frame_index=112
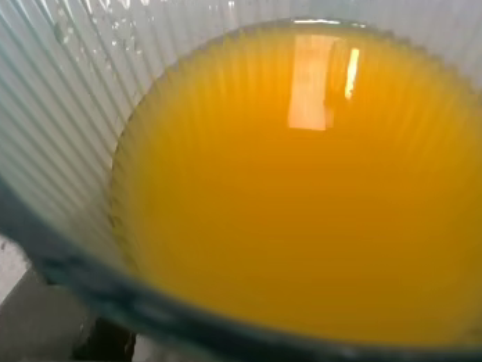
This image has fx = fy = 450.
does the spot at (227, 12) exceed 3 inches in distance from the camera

Yes.

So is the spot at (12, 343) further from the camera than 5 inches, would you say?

No.

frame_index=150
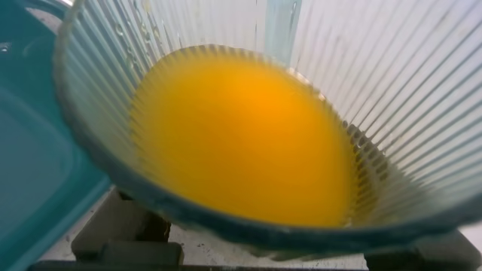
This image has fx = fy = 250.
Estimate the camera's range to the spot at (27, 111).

7.4 inches.

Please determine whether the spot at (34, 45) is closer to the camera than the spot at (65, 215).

No.

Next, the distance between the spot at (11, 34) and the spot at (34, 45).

0.6 inches.

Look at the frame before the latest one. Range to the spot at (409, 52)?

6.1 inches.

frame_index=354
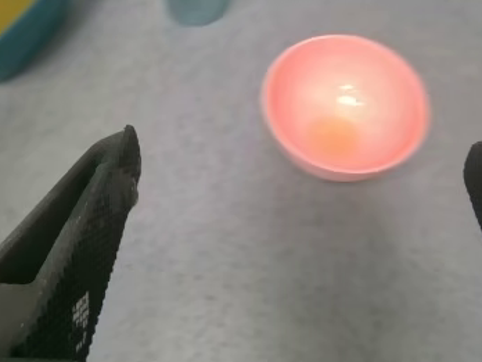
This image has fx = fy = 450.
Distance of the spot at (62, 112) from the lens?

18.7 inches.

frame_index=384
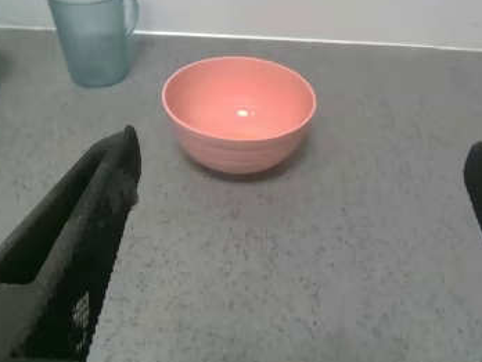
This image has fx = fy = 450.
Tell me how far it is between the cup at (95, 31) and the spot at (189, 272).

12.2 inches.

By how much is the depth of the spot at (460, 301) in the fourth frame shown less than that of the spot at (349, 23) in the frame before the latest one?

7.1 inches.

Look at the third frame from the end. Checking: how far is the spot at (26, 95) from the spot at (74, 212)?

5.2 inches.

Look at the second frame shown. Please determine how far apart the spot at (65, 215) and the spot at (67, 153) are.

3.7 inches.

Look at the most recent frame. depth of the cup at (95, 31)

20.3 inches.

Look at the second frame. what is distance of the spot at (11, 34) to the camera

6.6 inches.

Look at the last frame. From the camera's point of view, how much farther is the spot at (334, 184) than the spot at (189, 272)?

3.3 inches.

